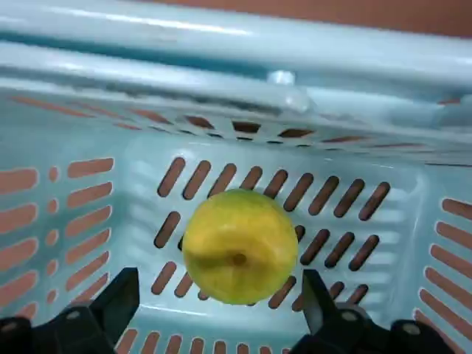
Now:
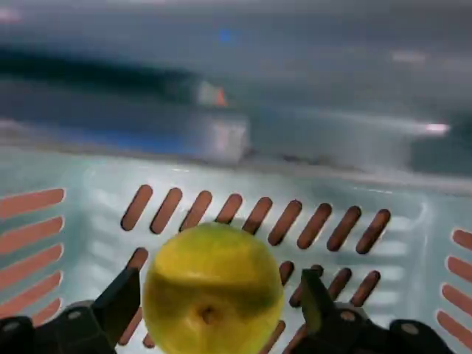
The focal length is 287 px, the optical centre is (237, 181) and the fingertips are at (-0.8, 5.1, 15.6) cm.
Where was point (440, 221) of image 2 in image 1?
[432, 193]
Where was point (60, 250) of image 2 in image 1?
[109, 210]
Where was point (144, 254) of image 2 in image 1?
[177, 217]
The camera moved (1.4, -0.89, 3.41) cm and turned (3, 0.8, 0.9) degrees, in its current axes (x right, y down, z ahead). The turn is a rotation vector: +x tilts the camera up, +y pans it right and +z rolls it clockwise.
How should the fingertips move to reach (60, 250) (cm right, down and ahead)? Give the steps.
Match in image 1: (109, 210)
Lens distortion: small
Without the rotation = (109, 210) rotated by (-3, -0.8, -0.9) degrees = (104, 228)
Disparity in x = 104 - 60 = 44 px
Pixels from centre = 104 - 237 = -133 px
Depth = (focal length · move right - pixels from centre · move ahead) / disparity = (287 · 1.4 - (-133) · 3.41) / 44 = (401.8 - (-453.53)) / 44 = 855.33 / 44 = 19.4 cm
Right of the camera = (x - centre x) · depth / focal length = (60 - 237) · 19.4 / 287 = -12.0 cm
Down from the camera = (y - centre y) · depth / focal length = (250 - 181) · 19.4 / 287 = 4.7 cm
Offset = (right, down, depth) - fingertips = (-12.0, 4.7, 19.4) - (-0.8, 5.1, 15.6) = (-11.2, -0.4, 3.8) cm
Would closing now pinch that exact spot? no
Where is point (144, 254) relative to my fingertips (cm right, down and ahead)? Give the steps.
Match in image 1: (177, 217)
Lens distortion: small
Without the rotation = (177, 217) rotated by (-3, -0.8, -0.9) degrees = (173, 233)
Disparity in x = 173 - 144 = 29 px
Pixels from centre = 173 - 237 = -64 px
Depth = (focal length · move right - pixels from centre · move ahead) / disparity = (287 · 1.4 - (-64) · 3.41) / 29 = (401.8 - (-218.24)) / 29 = 620.04 / 29 = 21.4 cm
Right of the camera = (x - centre x) · depth / focal length = (144 - 237) · 21.4 / 287 = -6.9 cm
Down from the camera = (y - centre y) · depth / focal length = (254 - 181) · 21.4 / 287 = 5.4 cm
Offset = (right, down, depth) - fingertips = (-6.9, 5.4, 21.4) - (-0.8, 5.1, 15.6) = (-6.1, 0.3, 5.8) cm
Would closing now pinch that exact spot? no
